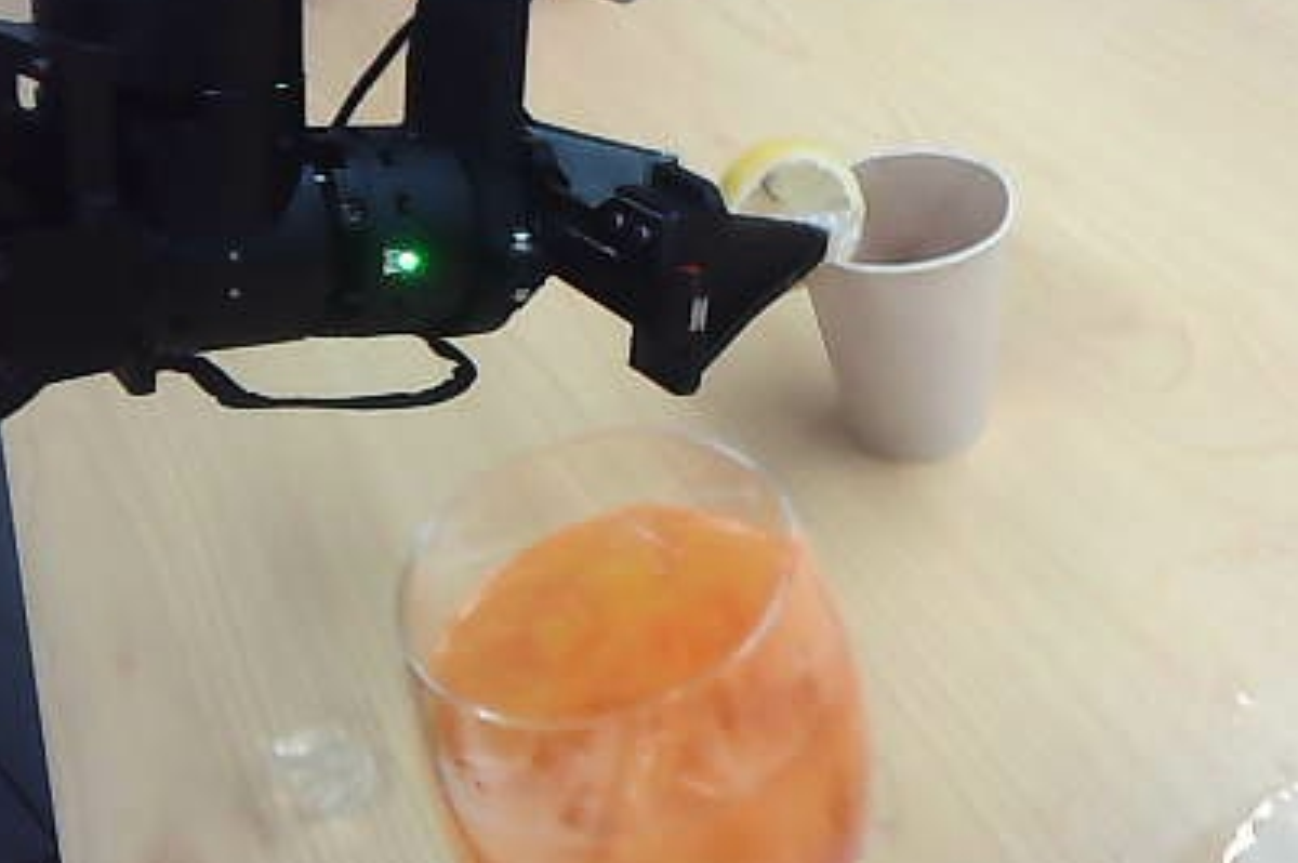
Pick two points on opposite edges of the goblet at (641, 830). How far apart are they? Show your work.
Actual size ~ 6.8 cm
Opposite edges: (459, 861), (866, 793)
Size in the image = sqrt((866 - 459)**2 + (861 - 793)**2) = 413 px
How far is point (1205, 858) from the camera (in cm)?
39.7
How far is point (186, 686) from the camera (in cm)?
49.7
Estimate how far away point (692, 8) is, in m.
0.845
